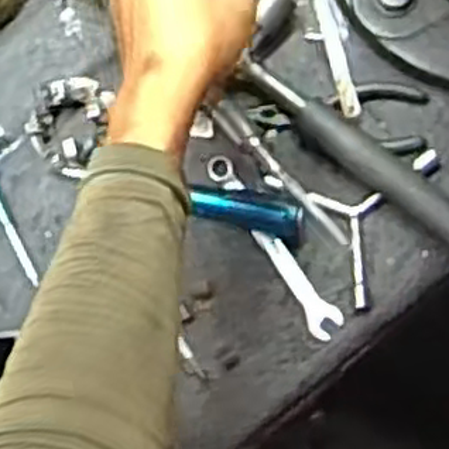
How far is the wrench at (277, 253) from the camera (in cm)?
68.6
